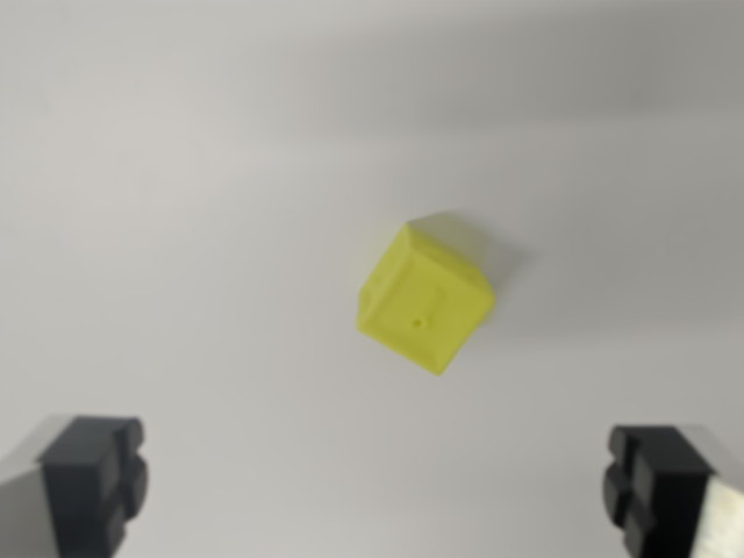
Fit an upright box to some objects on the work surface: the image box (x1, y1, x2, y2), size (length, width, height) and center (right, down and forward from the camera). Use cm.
1. yellow cube: [357, 224, 495, 375]; [5.7, 5.5, 5.6]; [2.7, 0.7, 32.9] cm

